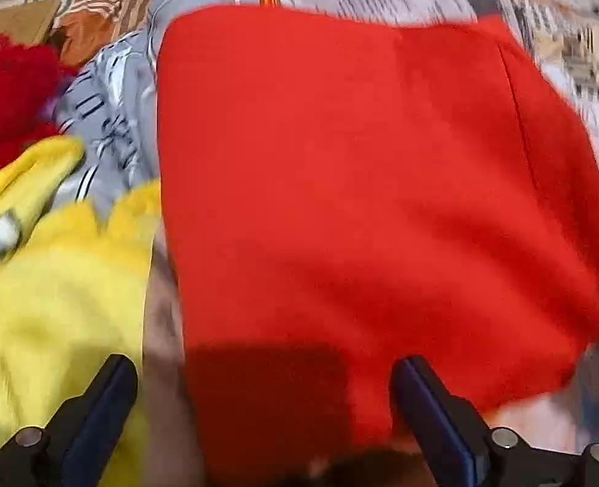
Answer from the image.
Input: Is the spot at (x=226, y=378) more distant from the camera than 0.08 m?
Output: Yep.
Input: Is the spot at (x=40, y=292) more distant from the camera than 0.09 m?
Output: Yep.
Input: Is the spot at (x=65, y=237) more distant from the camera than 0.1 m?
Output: Yep.
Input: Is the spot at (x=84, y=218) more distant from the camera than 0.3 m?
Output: Nope.
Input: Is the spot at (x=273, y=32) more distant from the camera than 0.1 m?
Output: Yep.
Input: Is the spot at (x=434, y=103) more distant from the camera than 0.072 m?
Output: Yep.
